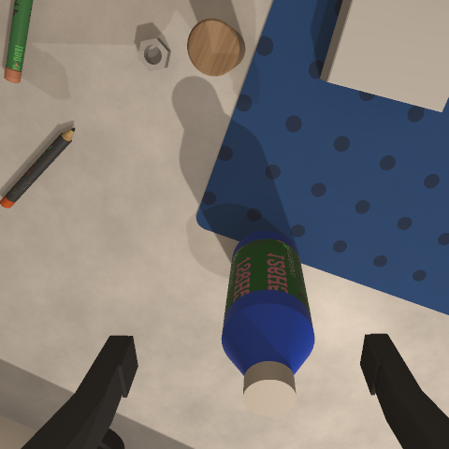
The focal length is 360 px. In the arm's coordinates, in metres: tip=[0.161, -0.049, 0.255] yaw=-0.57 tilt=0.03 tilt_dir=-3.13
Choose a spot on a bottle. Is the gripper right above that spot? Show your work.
Bottle: at (267, 321)
Where the gripper would land: (255, 185)
Gap right in the image ≈ 0.009 m
Gap up in the image ≈ -0.048 m
Image right, in the arm's axes = (cos(yaw), sin(yaw)) = (cos(-0.57), sin(-0.57)) = (0.842, -0.540)
Image up, in the arm's axes = (-sin(yaw), cos(yaw)) = (0.540, 0.842)
Move = gap right · image right + gap up · image up = 0.009 · (0.842, -0.540) + (-0.048) · (0.540, 0.842) = (-0.018, -0.045) m
Target = tip + move = (0.161, -0.049) + (-0.018, -0.045) = (0.143, -0.094) m
Distance to move = √((-0.018)² + (-0.045)²) = 0.048 m
Lined up (within 0.02 m)? 0.048 ≥ 0.02, so no
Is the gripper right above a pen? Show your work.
Pen: at (37, 168)
Where the gripper would land: (255, 185)
Gap right in the image ≈ -0.175 m
Gap up in the image ≈ 0.015 m
Image right, in the arm's axes = (cos(yaw), sin(yaw)) = (cos(-0.57), sin(-0.57)) = (0.842, -0.540)
Image up, in the arm's axes = (-sin(yaw), cos(yaw)) = (0.540, 0.842)
Move = gap right · image right + gap up · image up = -0.175 · (0.842, -0.540) + 0.015 · (0.540, 0.842) = (-0.139, 0.107) m
Target = tip + move = (0.161, -0.049) + (-0.139, 0.107) = (0.022, 0.058) m
Distance to move = √((-0.139)² + 0.107²) = 0.175 m
Lined up (within 0.02 m)? 0.175 ≥ 0.02, so no
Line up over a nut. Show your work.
Nut: at (145, 57)
Where the gripper would land: (255, 185)
Gap right in the image ≈ -0.079 m
Gap up in the image ≈ 0.097 m
Image right, in the arm's axes = (cos(yaw), sin(yaw)) = (cos(-0.57), sin(-0.57)) = (0.842, -0.540)
Image up, in the arm's axes = (-sin(yaw), cos(yaw)) = (0.540, 0.842)
Move = gap right · image right + gap up · image up = -0.079 · (0.842, -0.540) + 0.097 · (0.540, 0.842) = (-0.014, 0.124) m
Target = tip + move = (0.161, -0.049) + (-0.014, 0.124) = (0.147, 0.075) m
Distance to move = √((-0.014)² + 0.124²) = 0.125 m
Lined up to begin with (within 0.02 m)? 0.125 ≥ 0.02, so no
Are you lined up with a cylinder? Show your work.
Cylinder: at (215, 47)
Where the gripper would land: (255, 185)
Gap right in the image ≈ -0.021 m
Gap up in the image ≈ 0.104 m
Image right, in the arm's axes = (cos(yaw), sin(yaw)) = (cos(-0.57), sin(-0.57)) = (0.842, -0.540)
Image up, in the arm's axes = (-sin(yaw), cos(yaw)) = (0.540, 0.842)
Move = gap right · image right + gap up · image up = -0.021 · (0.842, -0.540) + 0.104 · (0.540, 0.842) = (0.038, 0.099) m
Target = tip + move = (0.161, -0.049) + (0.038, 0.099) = (0.199, 0.050) m
Distance to move = √(0.038² + 0.099²) = 0.106 m
Lined up (within 0.02 m)? 0.106 ≥ 0.02, so no
